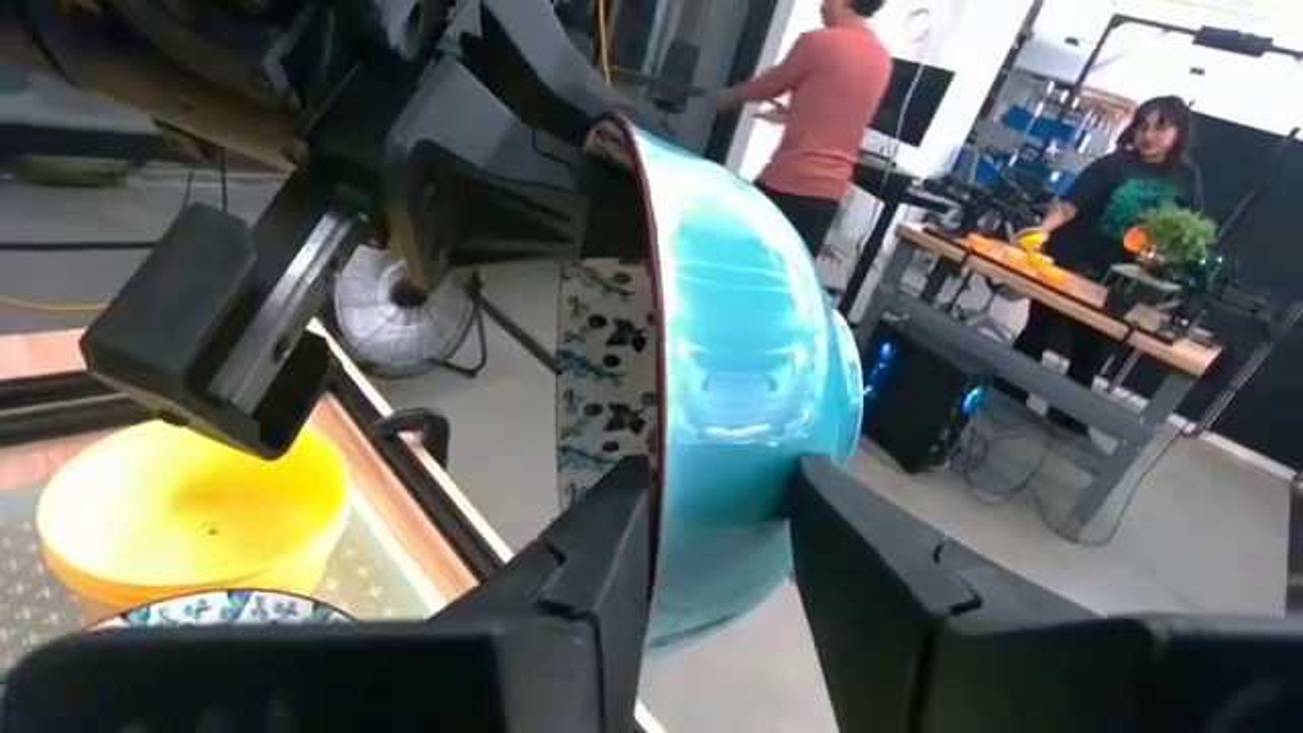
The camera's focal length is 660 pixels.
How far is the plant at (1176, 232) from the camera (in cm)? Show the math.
Physical size ≈ 22.3 cm
Edge pixels: (1162, 261), (1188, 210)
Apparent size = √((1188 - 1162)² + (261 - 210)²) = 57 px
Depth = focal length · physical size / apparent size = 660 · 22.3 / 57 = 258.2 cm
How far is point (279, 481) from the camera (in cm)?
34.4
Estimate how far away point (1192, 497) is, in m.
3.385
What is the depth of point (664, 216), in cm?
10.3
